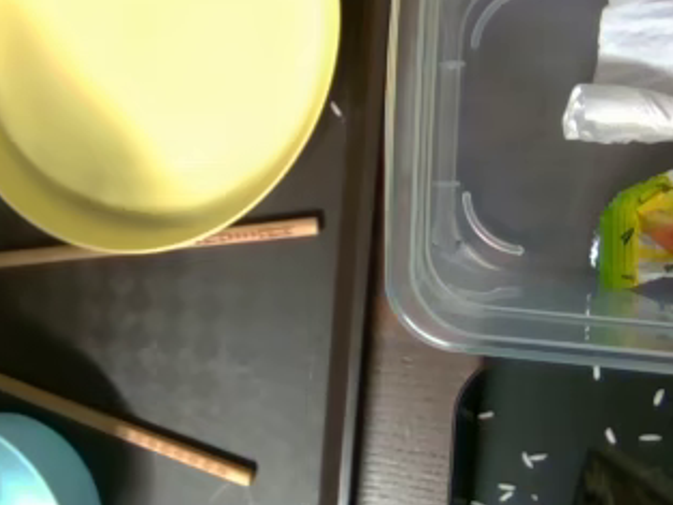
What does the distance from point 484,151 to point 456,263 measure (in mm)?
44

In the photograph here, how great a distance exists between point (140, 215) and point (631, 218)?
19.4cm

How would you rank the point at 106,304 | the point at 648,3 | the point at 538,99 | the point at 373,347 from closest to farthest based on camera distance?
1. the point at 648,3
2. the point at 538,99
3. the point at 373,347
4. the point at 106,304

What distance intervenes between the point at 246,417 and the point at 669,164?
0.193 metres

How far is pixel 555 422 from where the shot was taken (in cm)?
28.6

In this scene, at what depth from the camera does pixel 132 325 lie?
317 mm

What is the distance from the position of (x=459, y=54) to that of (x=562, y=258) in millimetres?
87

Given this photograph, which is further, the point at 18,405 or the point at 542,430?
the point at 18,405

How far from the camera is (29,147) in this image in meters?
0.313

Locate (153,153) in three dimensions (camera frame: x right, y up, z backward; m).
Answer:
(-0.082, 0.044, -0.303)

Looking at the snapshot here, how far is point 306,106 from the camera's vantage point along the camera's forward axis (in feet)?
0.931

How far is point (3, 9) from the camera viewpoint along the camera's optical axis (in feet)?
1.008

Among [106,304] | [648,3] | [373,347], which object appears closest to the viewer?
[648,3]

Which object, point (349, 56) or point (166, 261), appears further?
point (166, 261)

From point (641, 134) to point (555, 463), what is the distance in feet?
0.417

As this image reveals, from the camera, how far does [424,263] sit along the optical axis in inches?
11.21

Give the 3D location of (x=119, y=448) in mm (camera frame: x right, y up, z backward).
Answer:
(-105, -95, -325)

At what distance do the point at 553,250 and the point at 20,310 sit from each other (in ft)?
0.800

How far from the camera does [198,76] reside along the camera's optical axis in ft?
0.971

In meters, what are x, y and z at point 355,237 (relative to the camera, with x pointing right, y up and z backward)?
(0.007, 0.006, -0.293)

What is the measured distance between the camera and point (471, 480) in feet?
0.968

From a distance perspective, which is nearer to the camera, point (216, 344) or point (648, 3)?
point (648, 3)

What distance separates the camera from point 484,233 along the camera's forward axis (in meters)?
0.283
